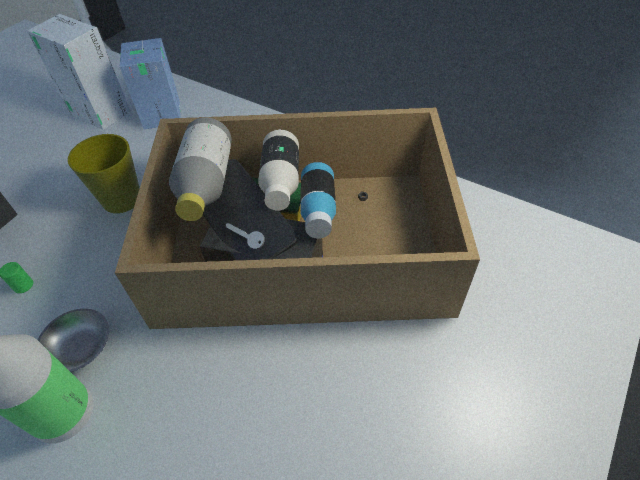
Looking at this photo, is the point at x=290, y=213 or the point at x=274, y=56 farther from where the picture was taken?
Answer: The point at x=274, y=56
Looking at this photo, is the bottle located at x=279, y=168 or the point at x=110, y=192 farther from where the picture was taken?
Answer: The point at x=110, y=192
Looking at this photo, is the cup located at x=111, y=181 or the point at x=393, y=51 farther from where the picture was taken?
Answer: The point at x=393, y=51
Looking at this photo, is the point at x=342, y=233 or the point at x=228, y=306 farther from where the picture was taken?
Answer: The point at x=342, y=233
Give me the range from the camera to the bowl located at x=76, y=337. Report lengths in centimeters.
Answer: About 58.8 cm
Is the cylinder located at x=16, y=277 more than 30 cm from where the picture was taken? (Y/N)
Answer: Y
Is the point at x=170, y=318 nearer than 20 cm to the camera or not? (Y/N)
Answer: N
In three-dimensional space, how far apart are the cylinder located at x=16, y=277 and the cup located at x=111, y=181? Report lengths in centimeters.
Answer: About 16.9 cm
